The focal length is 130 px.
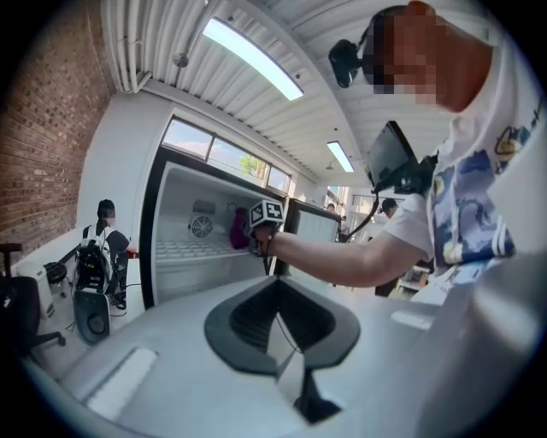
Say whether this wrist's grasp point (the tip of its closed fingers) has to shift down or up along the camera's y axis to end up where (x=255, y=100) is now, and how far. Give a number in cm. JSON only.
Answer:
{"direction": "up", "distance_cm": 184.5}

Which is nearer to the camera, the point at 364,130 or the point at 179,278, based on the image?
the point at 179,278

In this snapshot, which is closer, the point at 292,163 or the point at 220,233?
the point at 220,233

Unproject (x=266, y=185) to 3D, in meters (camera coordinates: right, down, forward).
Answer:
(-0.255, -0.810, 3.418)

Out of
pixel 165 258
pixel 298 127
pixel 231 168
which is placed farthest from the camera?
pixel 231 168

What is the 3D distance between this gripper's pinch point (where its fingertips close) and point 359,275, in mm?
203

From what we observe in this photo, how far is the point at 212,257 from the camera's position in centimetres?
31.4

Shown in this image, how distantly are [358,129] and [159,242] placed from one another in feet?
8.652

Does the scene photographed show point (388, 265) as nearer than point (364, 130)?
Yes

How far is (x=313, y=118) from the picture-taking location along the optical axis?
1785 mm

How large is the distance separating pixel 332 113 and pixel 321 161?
1.725 metres

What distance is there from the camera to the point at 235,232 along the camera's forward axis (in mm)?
456

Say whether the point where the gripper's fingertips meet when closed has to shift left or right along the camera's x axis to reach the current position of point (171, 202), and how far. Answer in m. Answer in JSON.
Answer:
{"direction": "left", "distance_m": 0.334}

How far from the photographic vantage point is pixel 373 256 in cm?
21.0

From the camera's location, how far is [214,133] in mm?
2237

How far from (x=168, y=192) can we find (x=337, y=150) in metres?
2.352

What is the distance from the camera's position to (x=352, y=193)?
12.516 ft

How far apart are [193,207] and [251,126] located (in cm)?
264.8

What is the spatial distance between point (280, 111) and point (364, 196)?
11.269 ft

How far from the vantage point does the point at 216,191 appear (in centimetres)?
44.4

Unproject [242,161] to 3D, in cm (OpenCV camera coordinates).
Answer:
(-78.7, -127.3, 285.9)

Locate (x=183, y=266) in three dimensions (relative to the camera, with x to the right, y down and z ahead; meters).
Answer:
(-0.343, 0.191, 0.401)

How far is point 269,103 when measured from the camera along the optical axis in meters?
1.650

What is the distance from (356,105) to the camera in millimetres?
1237

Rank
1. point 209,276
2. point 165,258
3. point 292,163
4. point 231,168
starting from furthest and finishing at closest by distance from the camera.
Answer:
point 292,163, point 231,168, point 209,276, point 165,258

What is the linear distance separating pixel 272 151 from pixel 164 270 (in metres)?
3.139

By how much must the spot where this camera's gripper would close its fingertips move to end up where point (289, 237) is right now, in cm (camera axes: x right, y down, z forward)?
(2.7, 0.4, 22.0)
